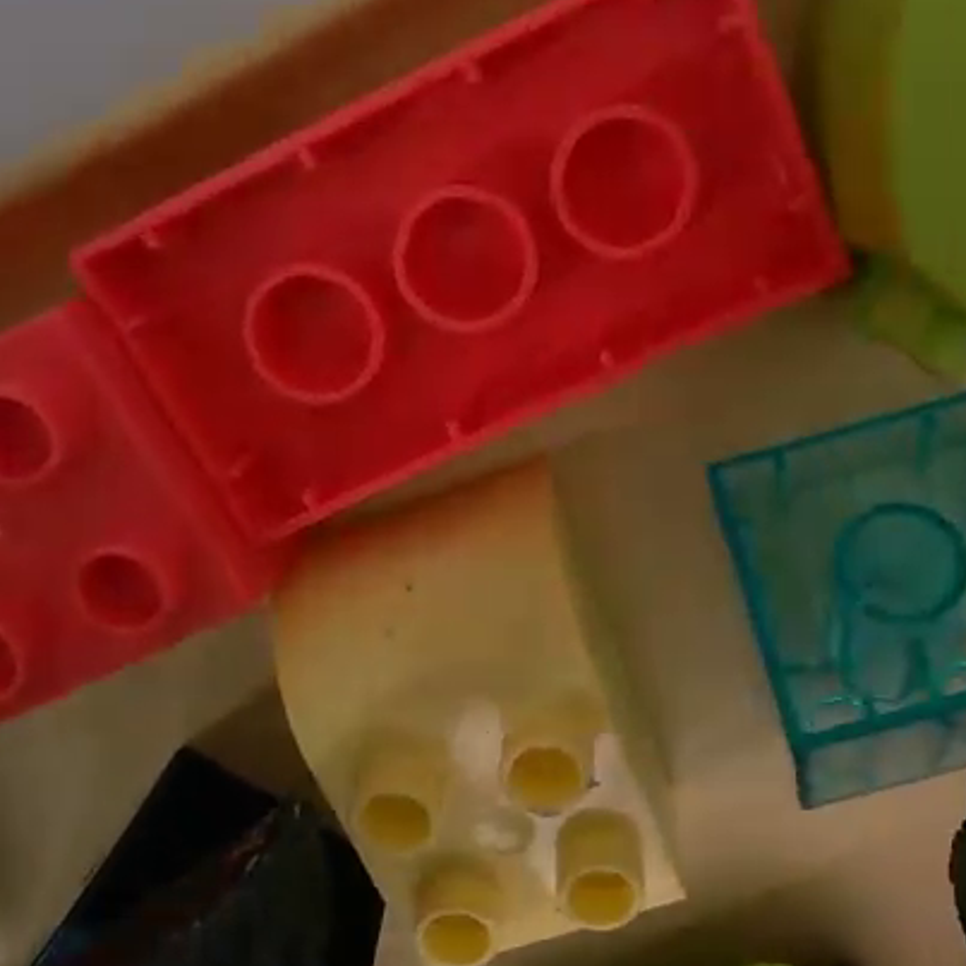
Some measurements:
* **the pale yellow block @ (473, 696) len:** 5 cm.
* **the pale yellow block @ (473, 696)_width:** 3 cm.
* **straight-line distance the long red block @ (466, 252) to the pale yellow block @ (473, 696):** 4 cm.
